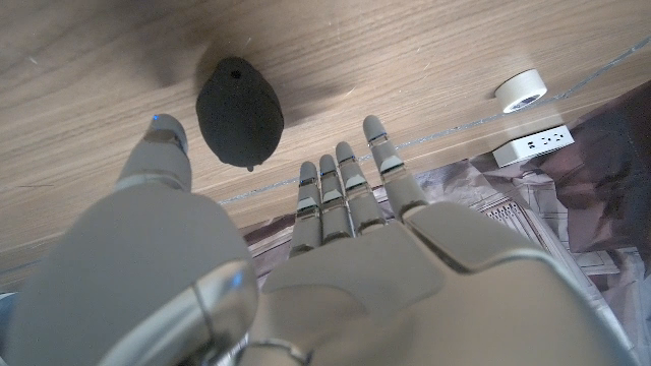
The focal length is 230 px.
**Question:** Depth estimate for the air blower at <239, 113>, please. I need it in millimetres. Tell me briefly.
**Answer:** The z-distance from the camera to the air blower at <239, 113> is 128 mm.

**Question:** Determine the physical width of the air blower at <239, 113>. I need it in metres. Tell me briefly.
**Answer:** A gripper closing on the air blower at <239, 113> needs an opening of about 0.050 m.

